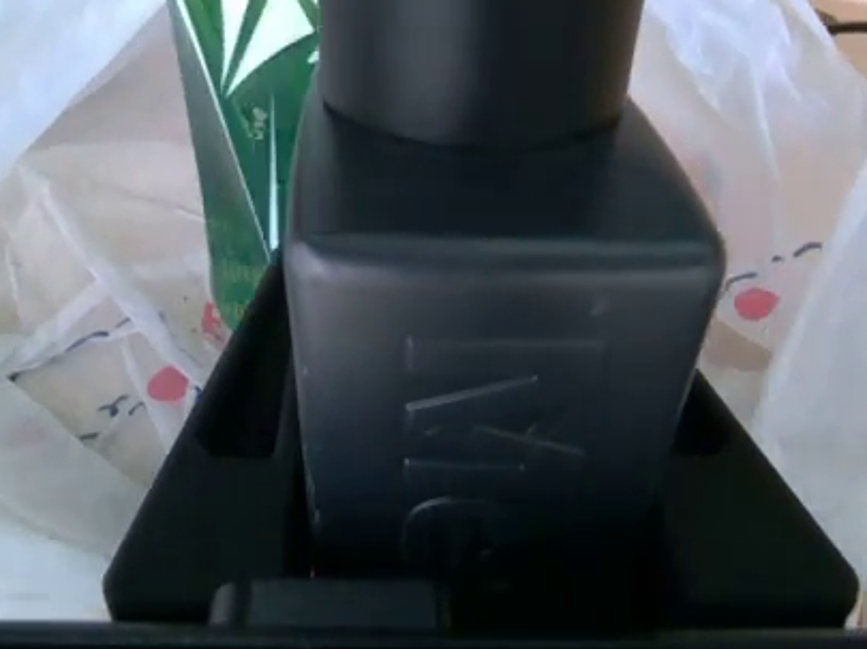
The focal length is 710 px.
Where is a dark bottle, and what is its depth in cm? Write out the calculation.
Position in the image: (504, 262)
Endpoints: (290, 230), (716, 230)
Size in pixels = 716 - 290 = 426 px
Real size ≈ 3.5 cm
Distance = focal length × real size / size in pixels = 710 × 3.5 / 426 = 5.8 cm
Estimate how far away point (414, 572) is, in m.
0.075
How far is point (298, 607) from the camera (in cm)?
6.1
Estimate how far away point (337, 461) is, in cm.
6.7
